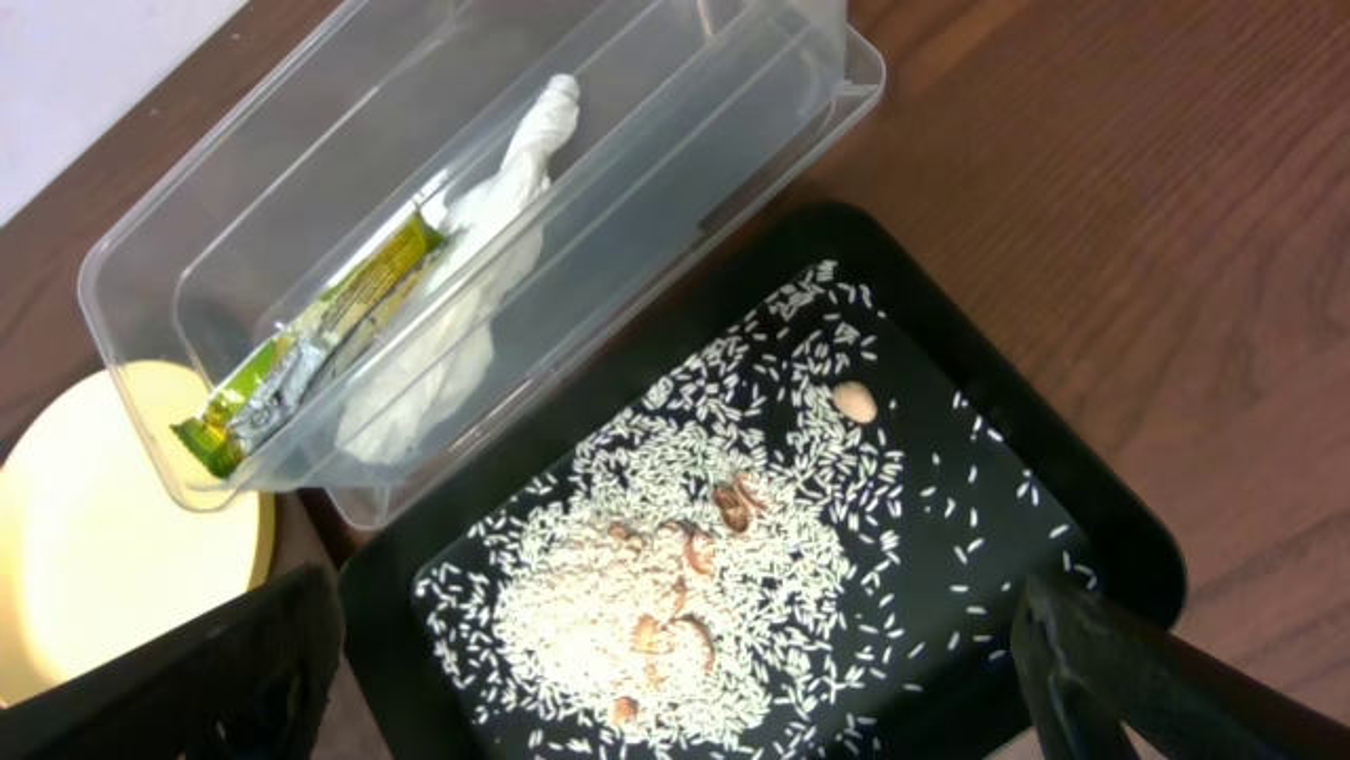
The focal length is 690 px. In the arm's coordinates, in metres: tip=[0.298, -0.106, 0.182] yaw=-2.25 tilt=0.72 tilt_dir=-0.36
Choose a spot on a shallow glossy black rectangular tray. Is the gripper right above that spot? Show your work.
Shallow glossy black rectangular tray: at (954, 720)
Where the gripper would land: (798, 577)
Offset right in the picture ≈ 0.053 m
Offset up in the picture ≈ -0.050 m
Picture right, in the arm's axes = (cos(yaw), sin(yaw)) = (cos(-2.25), sin(-2.25)) = (-0.628, -0.778)
Picture up, in the arm's axes = (-sin(yaw), cos(yaw)) = (0.778, -0.628)
Move = offset right × picture right + offset up × picture up = 0.053 × (-0.628, -0.778) + (-0.050) × (0.778, -0.628) = (-0.072, -0.010) m
New position = tip + move = (0.298, -0.106) + (-0.072, -0.010) = (0.226, -0.116) m
Distance to move = √((-0.072)² + (-0.010)²) = 0.073 m
Lined up (within 0.02 m)? 0.073 ≥ 0.02, so no
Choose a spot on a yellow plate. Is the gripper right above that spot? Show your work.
Yellow plate: at (119, 562)
Where the gripper would land: (798, 577)
Offset right in the picture ≈ -0.352 m
Offset up in the picture ≈ 0.002 m
Picture right, in the arm's axes = (cos(yaw), sin(yaw)) = (cos(-2.25), sin(-2.25)) = (-0.628, -0.778)
Picture up, in the arm's axes = (-sin(yaw), cos(yaw)) = (0.778, -0.628)
Move = offset right × picture right + offset up × picture up = -0.352 × (-0.628, -0.778) + 0.002 × (0.778, -0.628) = (0.223, 0.273) m
New position = tip + move = (0.298, -0.106) + (0.223, 0.273) = (0.521, 0.167) m
Distance to move = √(0.223² + 0.273²) = 0.353 m
Lined up (within 0.02 m)? 0.353 ≥ 0.02, so no
